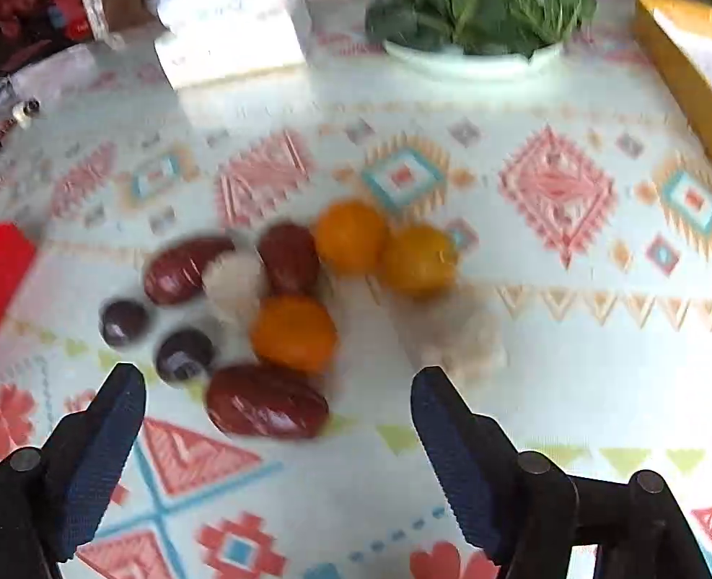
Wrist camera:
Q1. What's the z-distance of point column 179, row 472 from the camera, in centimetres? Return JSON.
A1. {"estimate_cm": 17.0}

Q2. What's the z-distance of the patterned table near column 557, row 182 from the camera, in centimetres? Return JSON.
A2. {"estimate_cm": 23.2}

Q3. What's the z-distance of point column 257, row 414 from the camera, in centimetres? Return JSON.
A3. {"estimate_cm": 15.7}

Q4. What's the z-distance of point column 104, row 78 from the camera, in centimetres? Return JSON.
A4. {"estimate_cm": 48.6}

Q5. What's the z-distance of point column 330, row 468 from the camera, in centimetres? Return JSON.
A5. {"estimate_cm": 16.5}

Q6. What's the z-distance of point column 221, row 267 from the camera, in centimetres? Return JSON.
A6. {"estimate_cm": 19.3}

